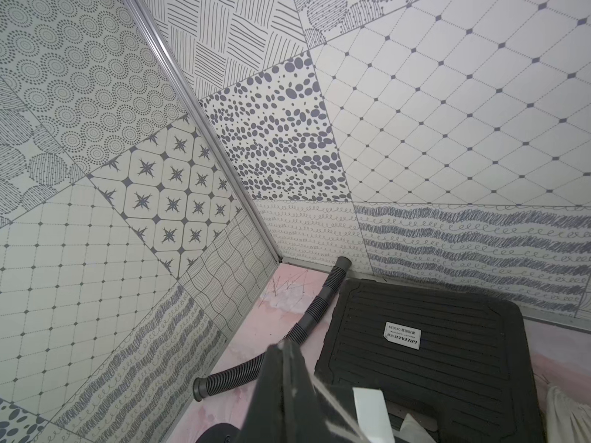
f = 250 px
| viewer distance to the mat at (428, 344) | 52.2 cm |
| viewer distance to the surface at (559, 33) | 31.2 cm |
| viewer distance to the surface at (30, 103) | 43.2 cm |
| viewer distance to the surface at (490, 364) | 46.5 cm |
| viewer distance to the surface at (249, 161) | 74.8 cm |
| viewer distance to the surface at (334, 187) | 64.5 cm |
